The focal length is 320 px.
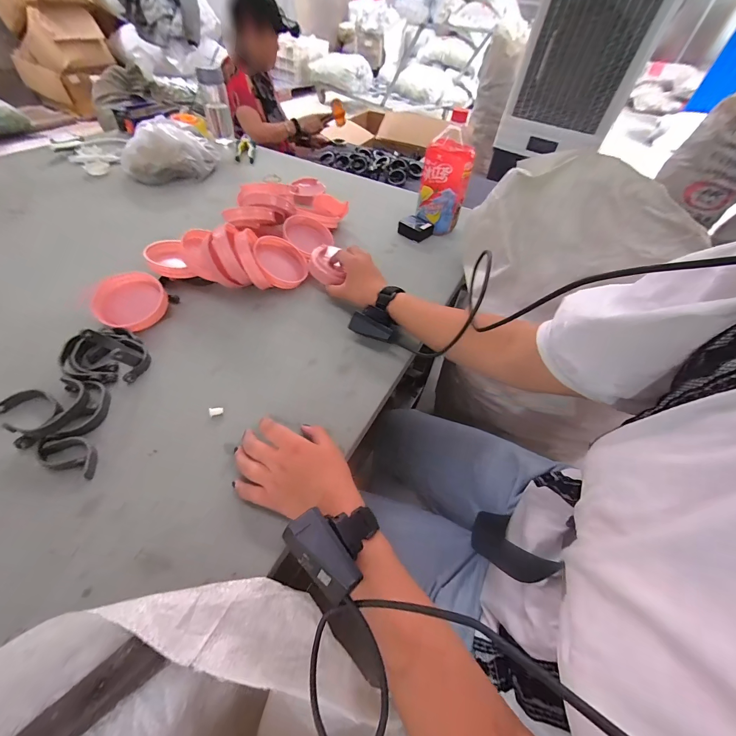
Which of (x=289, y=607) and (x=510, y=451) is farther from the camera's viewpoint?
(x=510, y=451)

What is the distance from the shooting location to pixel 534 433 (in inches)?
24.85

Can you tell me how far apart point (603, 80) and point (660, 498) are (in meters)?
2.24

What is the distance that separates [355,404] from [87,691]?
0.33m

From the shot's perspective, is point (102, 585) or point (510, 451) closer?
point (102, 585)

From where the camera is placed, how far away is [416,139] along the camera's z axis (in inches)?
80.33

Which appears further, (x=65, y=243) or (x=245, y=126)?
(x=245, y=126)

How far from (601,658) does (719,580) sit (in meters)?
0.07

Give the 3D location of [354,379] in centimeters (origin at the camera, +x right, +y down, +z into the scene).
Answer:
(-1.9, 1.6, 45.6)

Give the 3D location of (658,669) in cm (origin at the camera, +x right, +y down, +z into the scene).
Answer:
(13.4, 14.0, 14.7)

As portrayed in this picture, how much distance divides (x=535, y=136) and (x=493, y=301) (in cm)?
188.7

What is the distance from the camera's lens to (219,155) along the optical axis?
2.854 feet

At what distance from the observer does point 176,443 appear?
37.3 centimetres

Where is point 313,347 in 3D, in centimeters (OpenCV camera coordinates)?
(-7.9, -2.9, 46.3)

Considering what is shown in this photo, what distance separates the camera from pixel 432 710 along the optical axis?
0.23m

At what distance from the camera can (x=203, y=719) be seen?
303 millimetres

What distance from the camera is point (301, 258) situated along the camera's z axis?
59.3 centimetres

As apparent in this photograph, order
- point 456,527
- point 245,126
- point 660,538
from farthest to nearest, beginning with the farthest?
point 245,126, point 456,527, point 660,538

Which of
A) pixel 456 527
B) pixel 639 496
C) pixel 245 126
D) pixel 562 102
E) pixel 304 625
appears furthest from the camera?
pixel 562 102

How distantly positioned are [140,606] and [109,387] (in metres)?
0.28

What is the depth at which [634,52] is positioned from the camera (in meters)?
1.45

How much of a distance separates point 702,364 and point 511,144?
7.203 ft

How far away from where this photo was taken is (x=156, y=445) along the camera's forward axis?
0.37 meters
